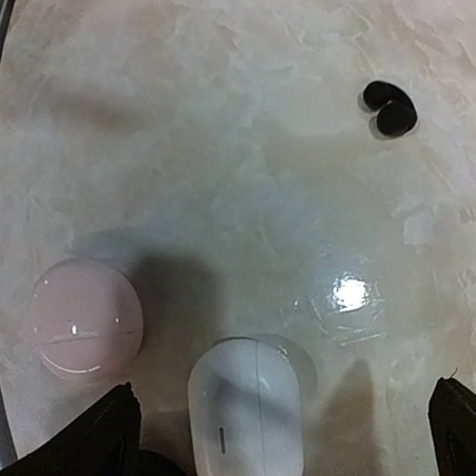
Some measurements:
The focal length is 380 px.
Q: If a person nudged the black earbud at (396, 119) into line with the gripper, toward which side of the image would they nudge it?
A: left
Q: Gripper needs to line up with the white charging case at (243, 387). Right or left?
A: left
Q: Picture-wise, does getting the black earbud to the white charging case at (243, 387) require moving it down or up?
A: down
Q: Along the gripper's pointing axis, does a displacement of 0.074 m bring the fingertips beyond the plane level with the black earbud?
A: no
